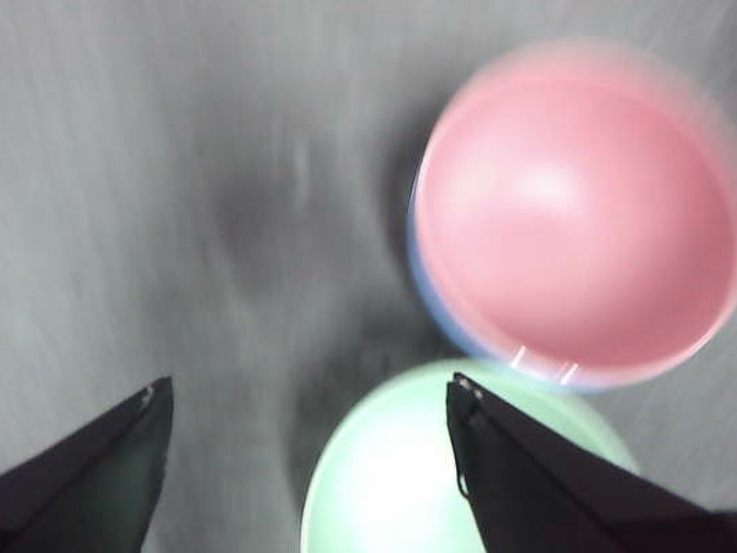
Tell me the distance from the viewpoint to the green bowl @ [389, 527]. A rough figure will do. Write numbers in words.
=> thirty-two centimetres
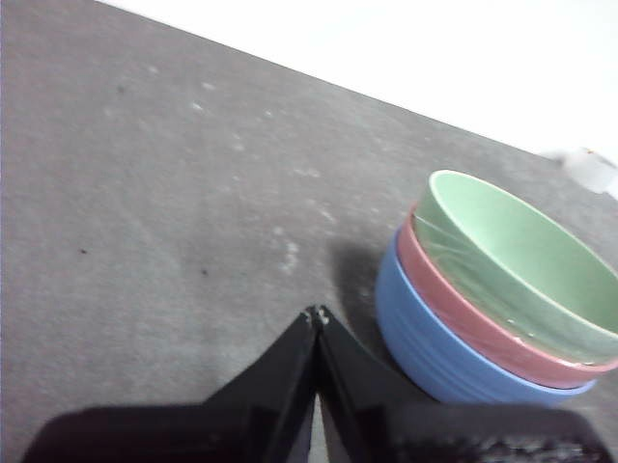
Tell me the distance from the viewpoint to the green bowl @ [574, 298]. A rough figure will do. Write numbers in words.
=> thirty-one centimetres
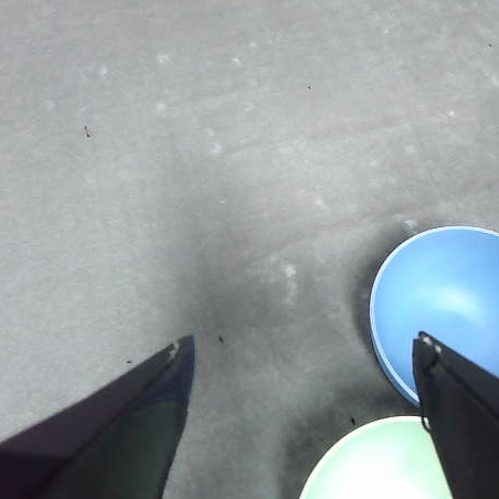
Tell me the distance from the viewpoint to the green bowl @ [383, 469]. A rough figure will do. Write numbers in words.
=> thirty-six centimetres
